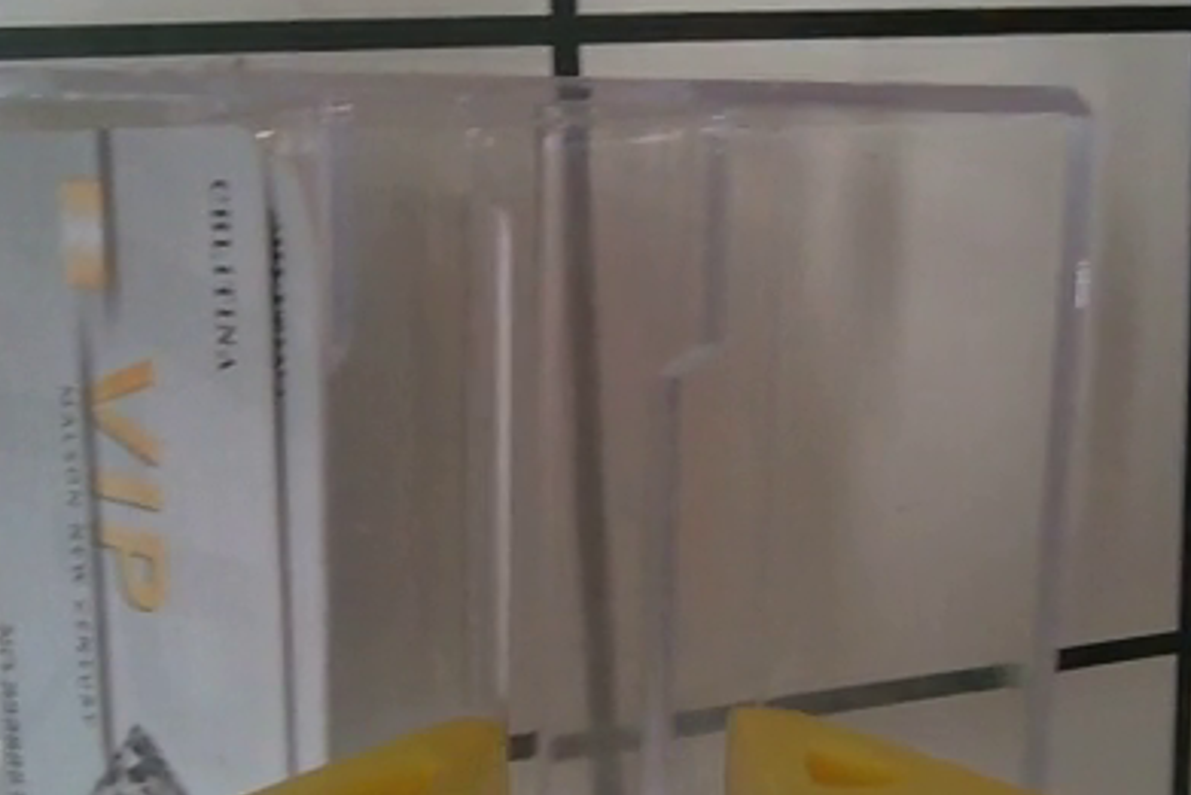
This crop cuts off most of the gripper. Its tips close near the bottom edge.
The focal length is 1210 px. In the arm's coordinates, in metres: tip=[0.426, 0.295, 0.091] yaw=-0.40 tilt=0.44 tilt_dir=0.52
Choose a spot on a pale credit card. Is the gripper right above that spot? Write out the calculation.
Pale credit card: at (120, 507)
Spot straight below the gripper: (461, 528)
Error right in the image ≈ -0.040 m
Error up in the image ≈ 0.012 m
Image right, in the arm's axes = (cos(yaw), sin(yaw)) = (cos(-0.40), sin(-0.40)) = (0.921, -0.389)
Image up, in the arm's axes = (-sin(yaw), cos(yaw)) = (0.389, 0.921)
Move = error right · image right + error up · image up = -0.040 · (0.921, -0.389) + 0.012 · (0.389, 0.921) = (-0.032, 0.027) m
Goal = tip + move = (0.426, 0.295) + (-0.032, 0.027) = (0.394, 0.322) m
Length of the move = √((-0.032)² + 0.027²) = 0.042 m
Lined up (within 0.02 m)? 0.042 ≥ 0.02, so no
